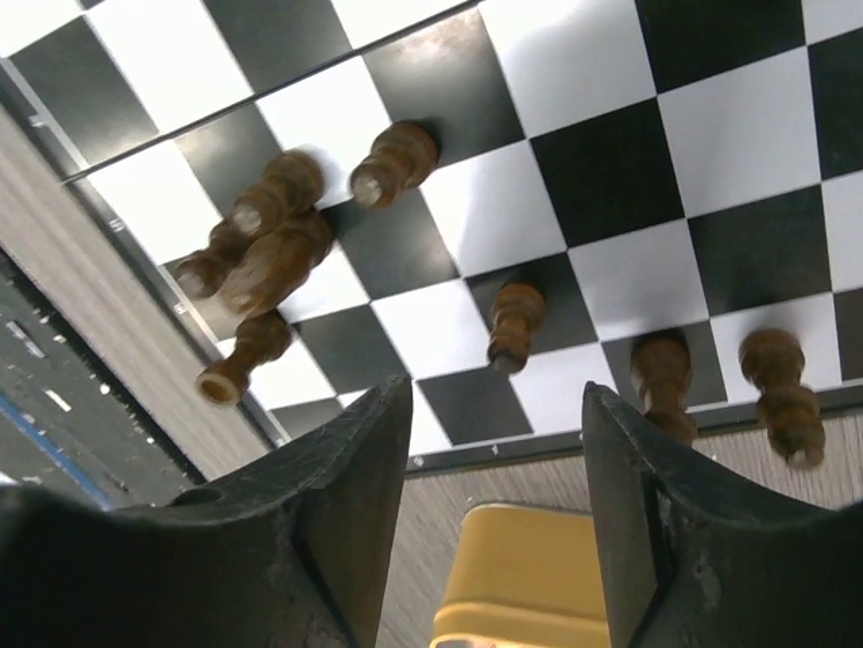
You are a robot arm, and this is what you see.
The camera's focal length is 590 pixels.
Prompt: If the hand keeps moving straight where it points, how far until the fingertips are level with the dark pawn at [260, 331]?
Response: about 3.3 cm

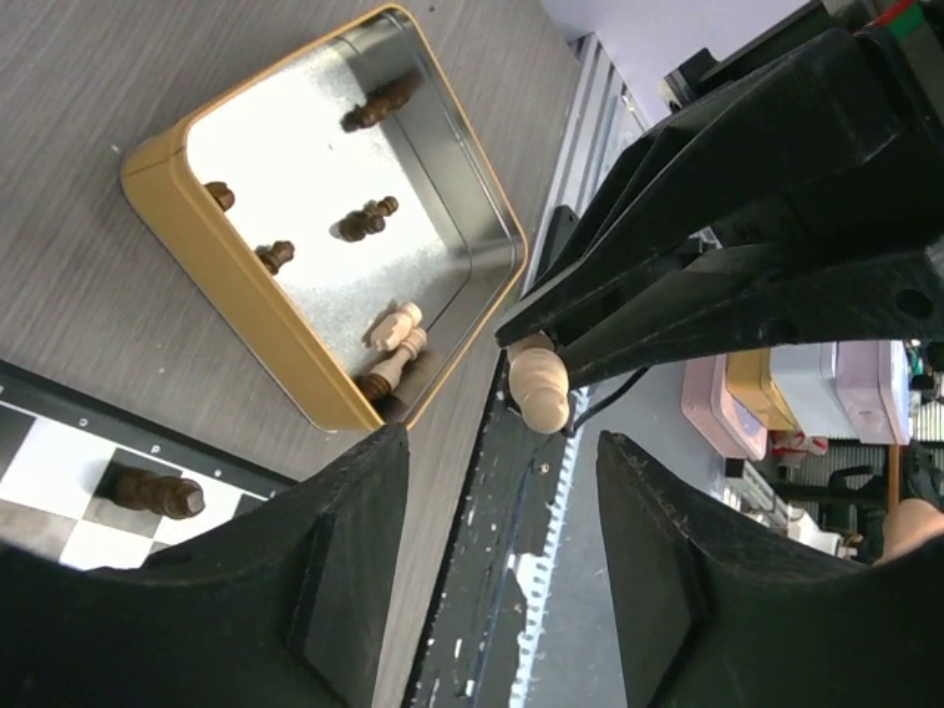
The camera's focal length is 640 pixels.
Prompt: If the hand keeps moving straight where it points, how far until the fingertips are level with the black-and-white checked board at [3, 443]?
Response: about 4.7 cm

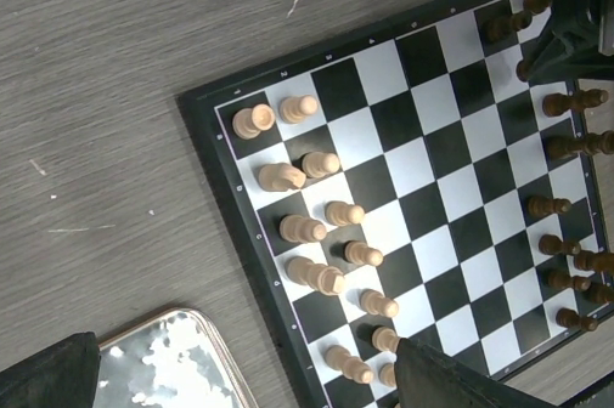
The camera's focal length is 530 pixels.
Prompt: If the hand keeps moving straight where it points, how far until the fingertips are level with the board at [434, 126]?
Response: about 22.2 cm

